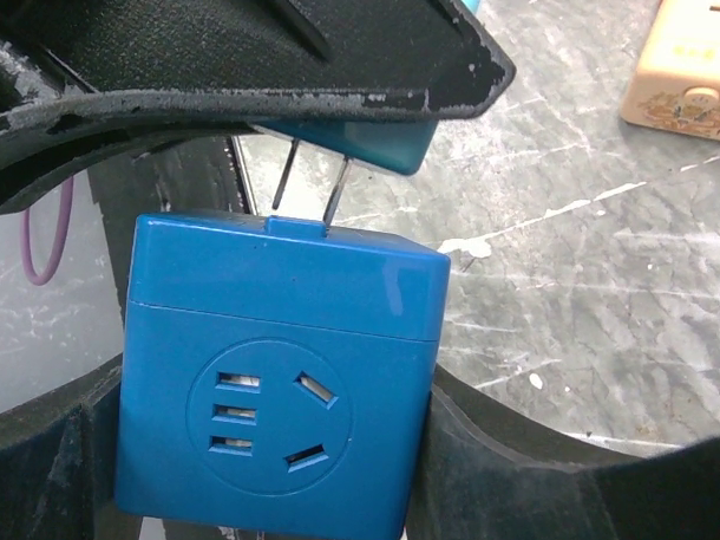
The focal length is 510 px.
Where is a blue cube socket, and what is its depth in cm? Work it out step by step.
Pixel: (286, 310)
Edges: (257, 529), (296, 219)
Apparent span = √((296 - 257)² + (529 - 219)²) = 312 px
True span ≈ 6.0 cm
Depth = focal length · true span / apparent span = 510 · 6.0 / 312 = 9.8 cm
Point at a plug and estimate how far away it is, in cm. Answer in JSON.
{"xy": [709, 82], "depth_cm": 21.5}
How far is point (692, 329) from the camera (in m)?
0.253
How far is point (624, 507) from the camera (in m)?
0.045
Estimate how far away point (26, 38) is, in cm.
8.4
